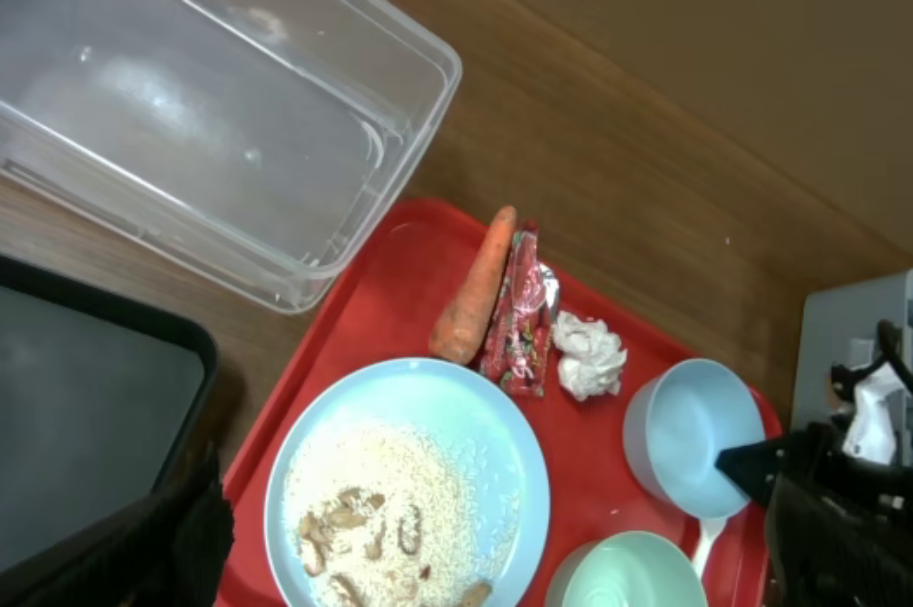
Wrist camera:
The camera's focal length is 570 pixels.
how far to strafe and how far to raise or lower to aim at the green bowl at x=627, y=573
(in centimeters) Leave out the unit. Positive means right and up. +9.5, -28.8
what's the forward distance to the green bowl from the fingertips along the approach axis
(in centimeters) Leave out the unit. 21.3
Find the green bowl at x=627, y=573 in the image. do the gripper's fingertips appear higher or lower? higher
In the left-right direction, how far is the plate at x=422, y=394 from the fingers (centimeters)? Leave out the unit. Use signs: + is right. -5.3
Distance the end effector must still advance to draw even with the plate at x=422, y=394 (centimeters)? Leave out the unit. 25.1
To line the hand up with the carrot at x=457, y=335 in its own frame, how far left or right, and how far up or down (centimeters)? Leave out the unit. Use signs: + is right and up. -2.9, -11.6
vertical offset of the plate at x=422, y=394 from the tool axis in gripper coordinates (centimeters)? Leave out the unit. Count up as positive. -15.5
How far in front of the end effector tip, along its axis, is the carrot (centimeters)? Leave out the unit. 26.5
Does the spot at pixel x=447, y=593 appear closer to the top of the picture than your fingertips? no
